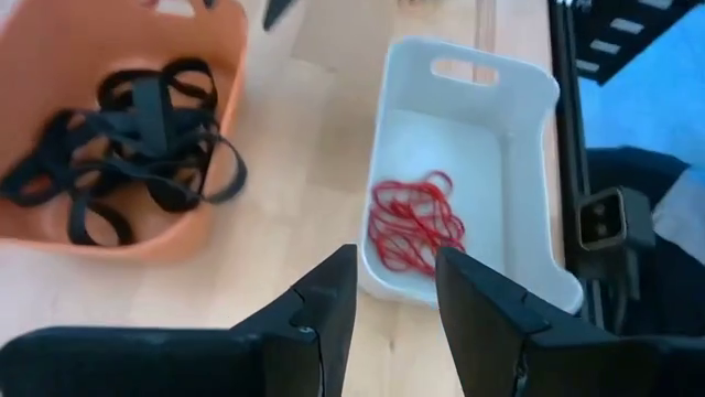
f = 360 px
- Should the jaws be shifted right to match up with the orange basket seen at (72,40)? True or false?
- false
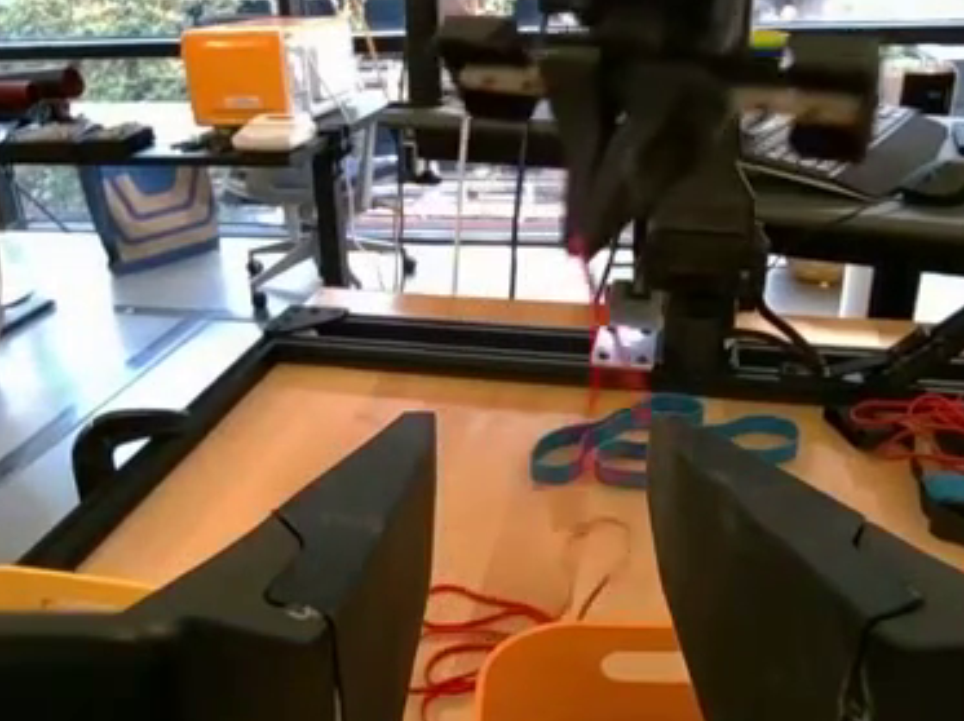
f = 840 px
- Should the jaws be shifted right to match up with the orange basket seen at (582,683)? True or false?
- true
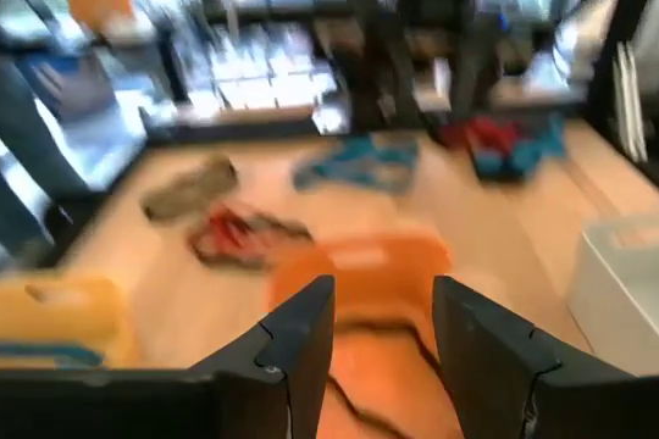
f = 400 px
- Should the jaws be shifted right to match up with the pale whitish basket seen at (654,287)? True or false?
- true
